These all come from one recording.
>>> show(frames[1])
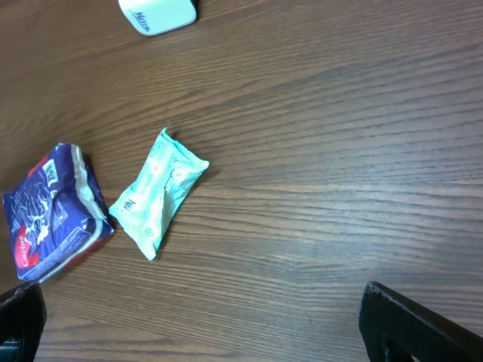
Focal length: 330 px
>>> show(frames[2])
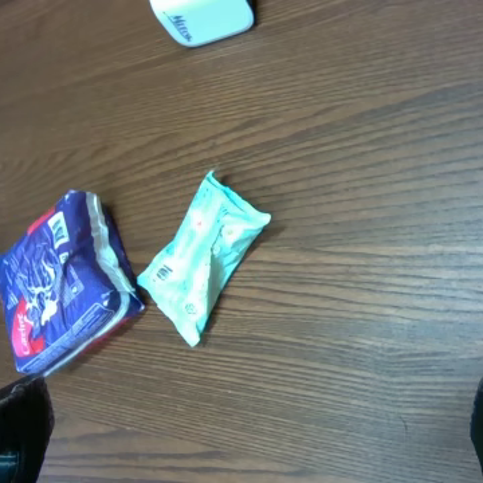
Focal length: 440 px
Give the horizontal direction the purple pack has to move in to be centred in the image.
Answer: Right
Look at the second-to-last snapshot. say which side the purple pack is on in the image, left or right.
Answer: Left
